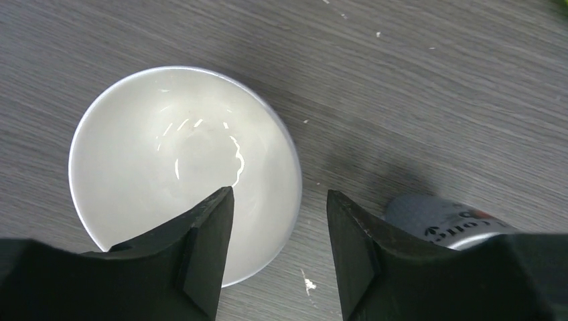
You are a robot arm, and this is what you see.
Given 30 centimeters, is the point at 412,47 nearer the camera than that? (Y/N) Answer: Y.
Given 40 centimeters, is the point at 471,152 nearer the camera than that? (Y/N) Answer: Y.
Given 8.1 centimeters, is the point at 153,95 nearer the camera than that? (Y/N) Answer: N.
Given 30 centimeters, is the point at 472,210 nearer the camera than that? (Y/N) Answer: Y.
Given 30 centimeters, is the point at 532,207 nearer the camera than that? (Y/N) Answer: Y.
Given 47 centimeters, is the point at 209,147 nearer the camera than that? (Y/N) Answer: Y.
